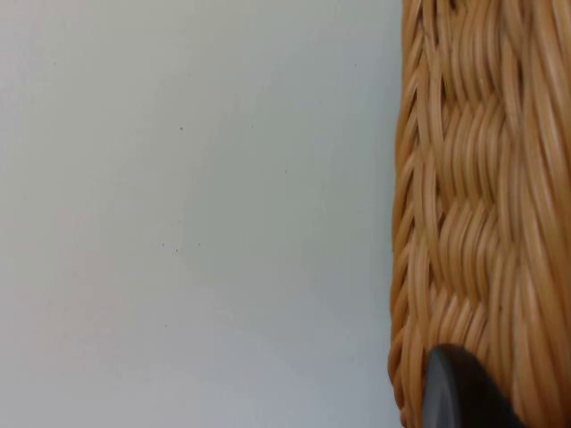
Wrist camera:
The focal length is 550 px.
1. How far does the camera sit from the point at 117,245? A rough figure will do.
0.26 meters.
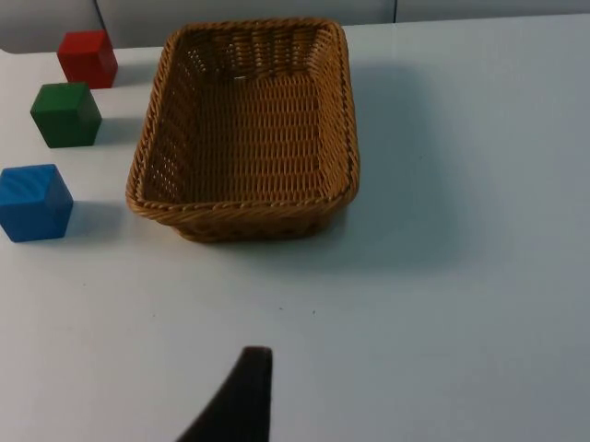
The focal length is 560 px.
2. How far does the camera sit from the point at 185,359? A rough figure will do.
0.44 meters.
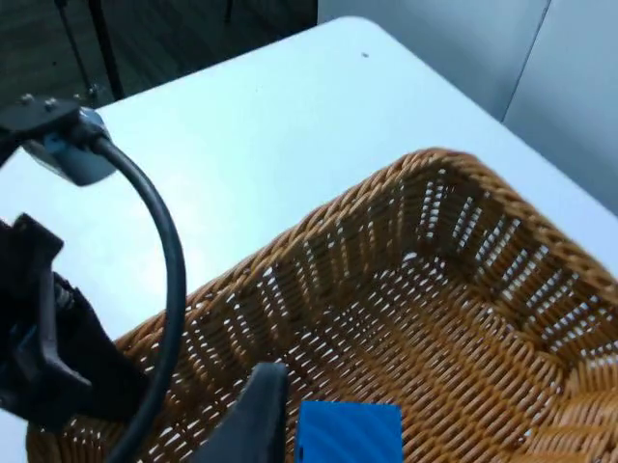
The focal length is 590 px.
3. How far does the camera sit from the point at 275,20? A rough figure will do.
2.21 meters.
